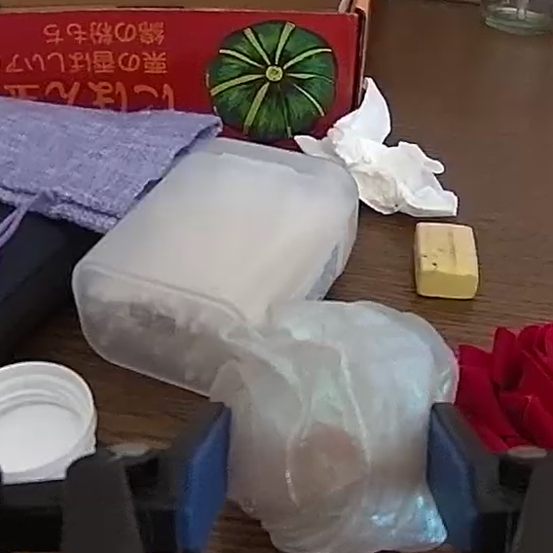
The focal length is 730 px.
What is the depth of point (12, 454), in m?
0.170
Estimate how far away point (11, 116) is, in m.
0.260
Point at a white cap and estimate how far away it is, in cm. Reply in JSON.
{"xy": [26, 423], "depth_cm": 17.9}
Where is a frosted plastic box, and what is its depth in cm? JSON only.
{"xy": [221, 257], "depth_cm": 20.3}
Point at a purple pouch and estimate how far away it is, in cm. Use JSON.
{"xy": [36, 150], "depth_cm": 24.1}
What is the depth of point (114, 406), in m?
0.206
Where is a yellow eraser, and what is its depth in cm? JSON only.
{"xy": [447, 259], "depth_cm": 25.3}
